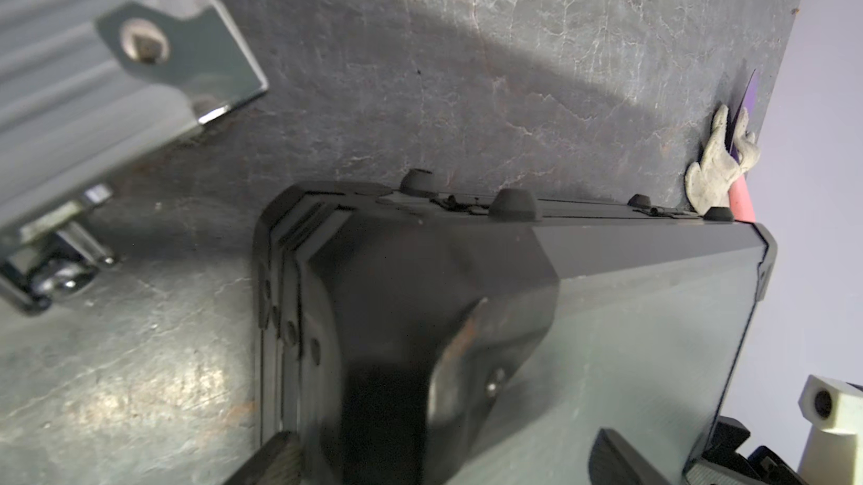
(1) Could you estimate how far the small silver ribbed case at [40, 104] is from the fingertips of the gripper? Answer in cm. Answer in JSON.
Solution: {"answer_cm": 10.3}
